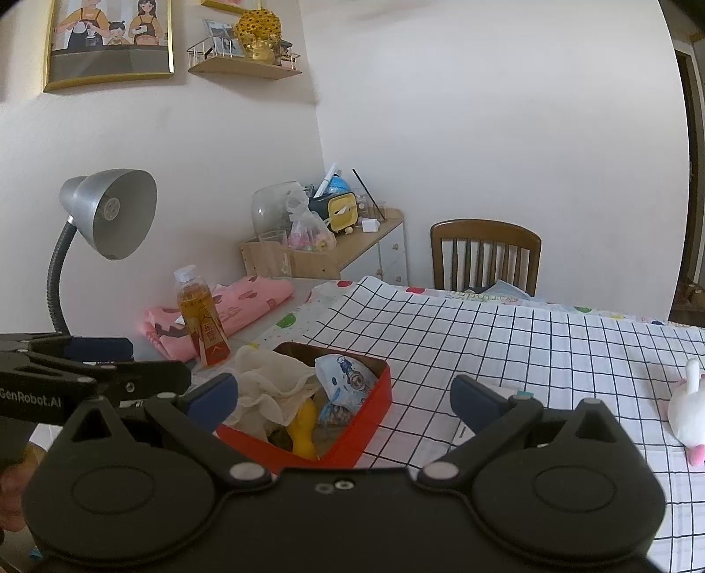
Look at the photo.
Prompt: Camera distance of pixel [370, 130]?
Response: Roughly 124.5 cm.

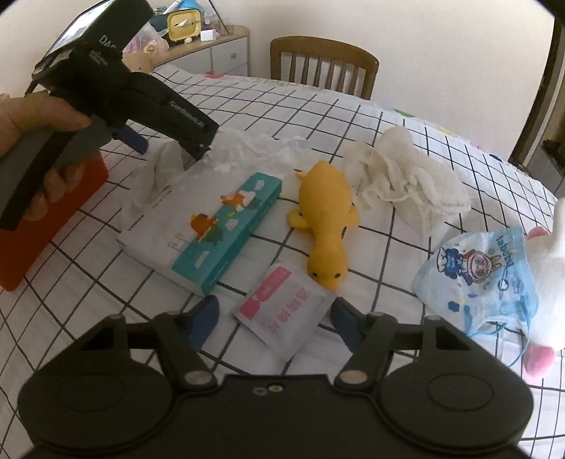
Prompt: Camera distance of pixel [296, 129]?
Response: Roughly 31.3 cm.

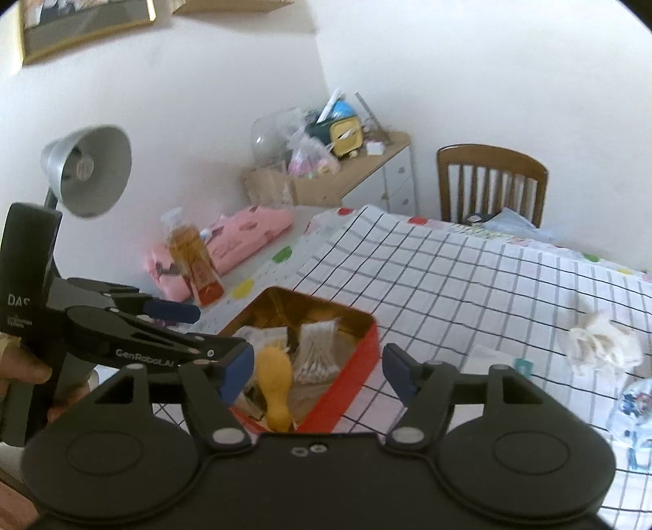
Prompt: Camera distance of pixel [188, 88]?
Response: Roughly 68.8 cm.

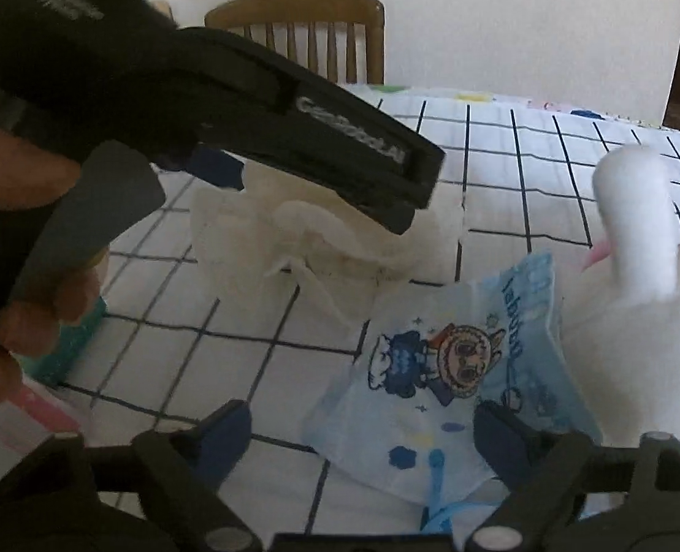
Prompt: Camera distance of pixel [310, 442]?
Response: Roughly 16.5 cm.

